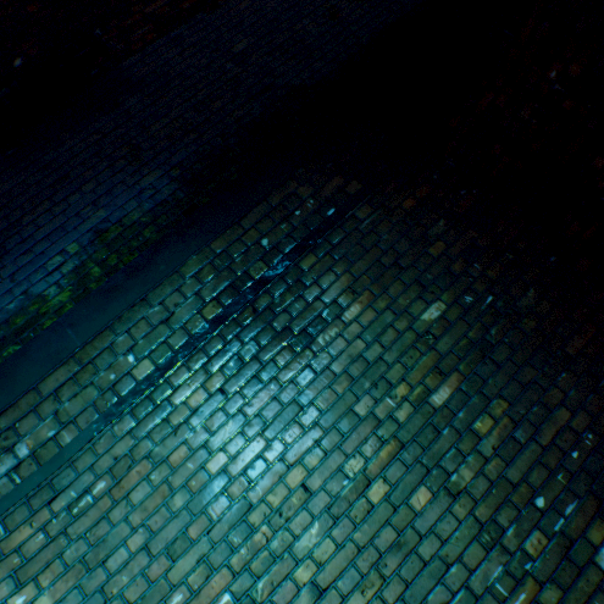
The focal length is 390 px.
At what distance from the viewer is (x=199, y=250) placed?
2.80 m

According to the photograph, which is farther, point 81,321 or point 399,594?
point 81,321

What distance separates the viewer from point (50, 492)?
233cm

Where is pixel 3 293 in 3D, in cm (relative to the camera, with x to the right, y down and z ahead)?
(-208, -6, 278)

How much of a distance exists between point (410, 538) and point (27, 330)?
2726mm

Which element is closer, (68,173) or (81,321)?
(81,321)

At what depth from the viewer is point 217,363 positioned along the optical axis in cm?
252

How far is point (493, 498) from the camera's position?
7.09 feet

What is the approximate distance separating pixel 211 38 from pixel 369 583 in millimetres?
4244

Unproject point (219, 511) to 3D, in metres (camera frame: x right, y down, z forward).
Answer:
(-0.46, 1.18, 2.24)

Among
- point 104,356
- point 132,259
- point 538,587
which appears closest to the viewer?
point 538,587

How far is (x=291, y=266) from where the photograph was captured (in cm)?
270

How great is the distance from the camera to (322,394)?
241 centimetres

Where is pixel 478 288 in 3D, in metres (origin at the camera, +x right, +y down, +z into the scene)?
(1.18, -0.09, 2.56)

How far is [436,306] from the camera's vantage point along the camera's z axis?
254 centimetres

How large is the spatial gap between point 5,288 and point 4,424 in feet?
3.07

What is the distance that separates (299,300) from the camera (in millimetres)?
2617

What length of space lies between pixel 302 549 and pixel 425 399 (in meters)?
1.08

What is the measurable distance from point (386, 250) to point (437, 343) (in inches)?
28.2

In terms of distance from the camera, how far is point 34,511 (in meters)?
2.29

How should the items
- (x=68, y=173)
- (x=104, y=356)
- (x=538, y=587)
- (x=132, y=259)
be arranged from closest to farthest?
1. (x=538, y=587)
2. (x=104, y=356)
3. (x=132, y=259)
4. (x=68, y=173)

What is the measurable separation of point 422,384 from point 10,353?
268 centimetres
